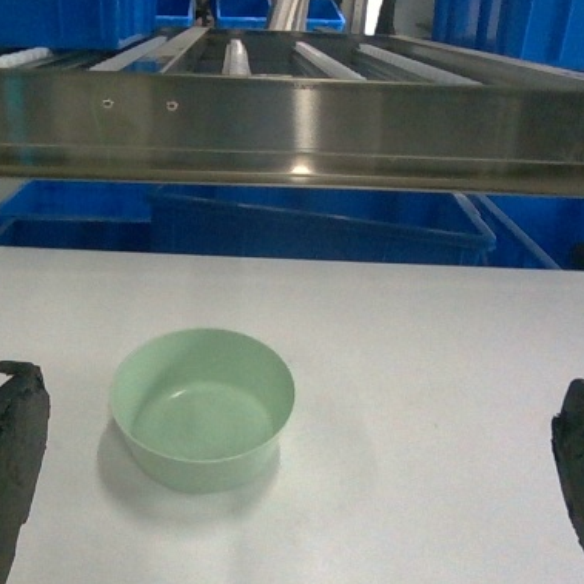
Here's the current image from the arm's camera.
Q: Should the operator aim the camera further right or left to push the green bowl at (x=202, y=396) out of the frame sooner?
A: right
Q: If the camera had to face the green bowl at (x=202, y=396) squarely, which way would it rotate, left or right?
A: left
